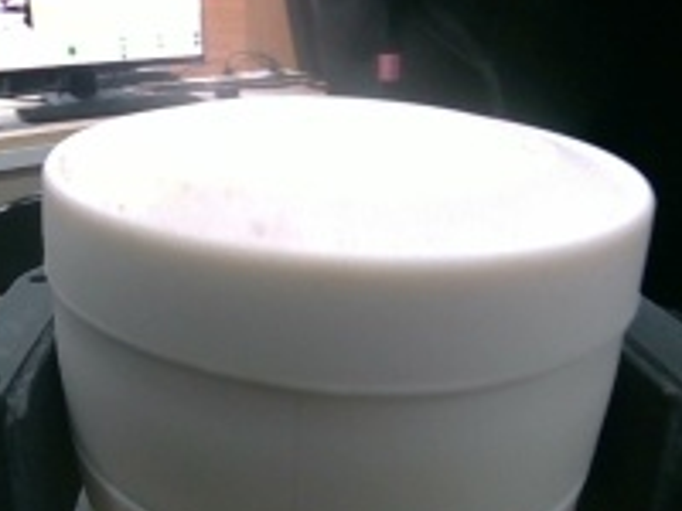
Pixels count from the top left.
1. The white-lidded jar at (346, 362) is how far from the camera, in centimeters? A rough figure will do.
6
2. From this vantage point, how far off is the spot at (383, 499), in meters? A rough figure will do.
0.06
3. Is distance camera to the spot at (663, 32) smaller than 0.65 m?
no
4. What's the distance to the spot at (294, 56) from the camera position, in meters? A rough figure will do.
2.15
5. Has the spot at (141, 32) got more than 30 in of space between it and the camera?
yes
